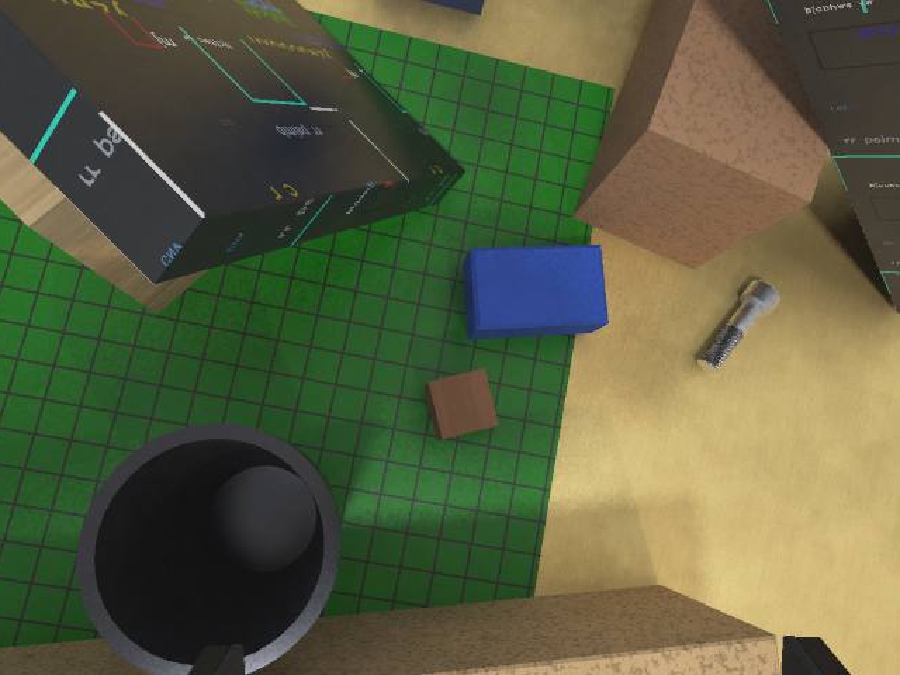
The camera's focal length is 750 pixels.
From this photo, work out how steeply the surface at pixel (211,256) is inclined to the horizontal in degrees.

~90°

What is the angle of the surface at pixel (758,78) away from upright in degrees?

~90°

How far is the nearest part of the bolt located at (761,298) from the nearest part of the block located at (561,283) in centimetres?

~4.0 centimeters

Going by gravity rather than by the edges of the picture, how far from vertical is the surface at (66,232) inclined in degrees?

~0°

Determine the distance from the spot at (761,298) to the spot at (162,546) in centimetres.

~21.3 centimeters

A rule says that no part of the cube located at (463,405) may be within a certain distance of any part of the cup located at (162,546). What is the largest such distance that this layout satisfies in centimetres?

~3.9 centimeters

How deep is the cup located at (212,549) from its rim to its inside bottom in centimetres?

~8.2 centimeters

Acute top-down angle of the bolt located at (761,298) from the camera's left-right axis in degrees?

~49°

